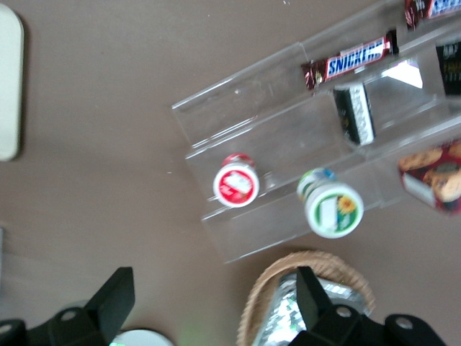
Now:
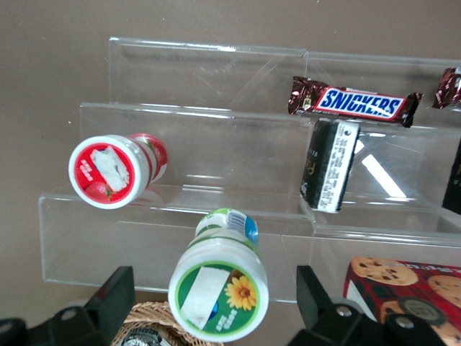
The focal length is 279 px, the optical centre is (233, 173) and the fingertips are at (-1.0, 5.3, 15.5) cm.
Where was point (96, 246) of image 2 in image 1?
[245, 230]
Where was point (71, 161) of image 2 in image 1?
[216, 189]
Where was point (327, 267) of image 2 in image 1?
[385, 174]
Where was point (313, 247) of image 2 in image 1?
[371, 168]
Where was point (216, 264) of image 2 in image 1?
[326, 198]
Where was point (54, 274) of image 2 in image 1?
[230, 256]
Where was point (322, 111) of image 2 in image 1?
[331, 78]
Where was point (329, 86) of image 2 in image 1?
[328, 59]
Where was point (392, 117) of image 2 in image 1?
[382, 56]
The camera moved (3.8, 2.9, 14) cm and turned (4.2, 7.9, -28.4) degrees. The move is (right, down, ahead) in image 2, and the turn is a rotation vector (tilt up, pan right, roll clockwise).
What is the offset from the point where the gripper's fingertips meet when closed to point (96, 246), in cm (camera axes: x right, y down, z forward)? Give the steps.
In image 1: (245, 230)
Lens distortion: small
With the camera's turn undone = (245, 230) rotated by (-4.2, -7.9, 28.4) degrees = (173, 241)
Shift in x = 173 - 96 = 77 px
Pixels from centre = 173 - 233 = -60 px
Depth = (focal length * move right - pixels from centre * move ahead) / shift = (279 * 3.8 - (-60) * 14) / 77 = (1060.2 - (-840)) / 77 = 1900.2 / 77 = 24.7 cm
Right of the camera ~ -12.3 cm
Down from the camera ~ 6.6 cm
Offset = (right, down, depth) - fingertips = (-12.3, 6.6, 24.7) - (-1.0, 5.3, 15.5) = (-11.3, 1.3, 9.2) cm
Would closing now pinch that exact spot? no
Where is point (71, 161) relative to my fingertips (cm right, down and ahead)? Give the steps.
In image 1: (216, 189)
Lens distortion: small
With the camera's turn undone = (216, 189) rotated by (-4.2, -7.9, 28.4) degrees = (167, 190)
Shift in x = 167 - 71 = 96 px
Pixels from centre = 167 - 233 = -66 px
Depth = (focal length * move right - pixels from centre * move ahead) / shift = (279 * 3.8 - (-66) * 14) / 96 = (1060.2 - (-924)) / 96 = 1984.2 / 96 = 20.7 cm
Right of the camera = (x - centre x) * depth / focal length = (71 - 233) * 20.7 / 279 = -12.0 cm
Down from the camera = (y - centre y) * depth / focal length = (161 - 173) * 20.7 / 279 = -0.9 cm
Offset = (right, down, depth) - fingertips = (-12.0, -0.9, 20.7) - (-1.0, 5.3, 15.5) = (-11.0, -6.2, 5.2) cm
Would closing now pinch that exact spot? no
